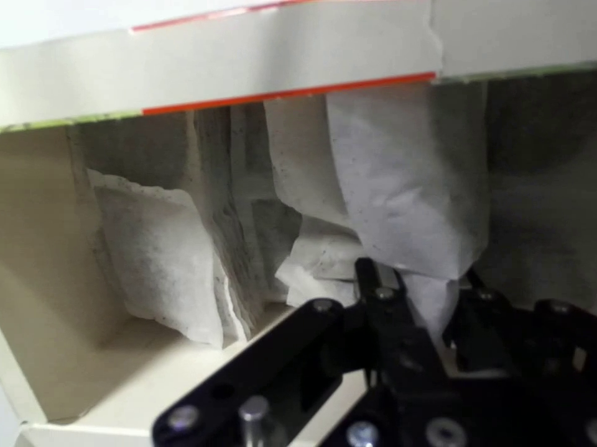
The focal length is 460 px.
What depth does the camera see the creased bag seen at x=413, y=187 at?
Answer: 5.0 in
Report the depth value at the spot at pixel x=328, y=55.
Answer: 3.8 in
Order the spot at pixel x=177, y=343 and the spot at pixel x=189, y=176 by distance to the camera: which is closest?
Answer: the spot at pixel x=189, y=176
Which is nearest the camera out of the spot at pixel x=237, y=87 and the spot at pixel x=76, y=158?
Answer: the spot at pixel x=237, y=87
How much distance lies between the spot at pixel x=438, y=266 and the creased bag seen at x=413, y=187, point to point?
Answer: 1.0 in
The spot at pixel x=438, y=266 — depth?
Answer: 5.3 in
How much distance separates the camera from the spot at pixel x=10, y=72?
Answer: 4.7 in
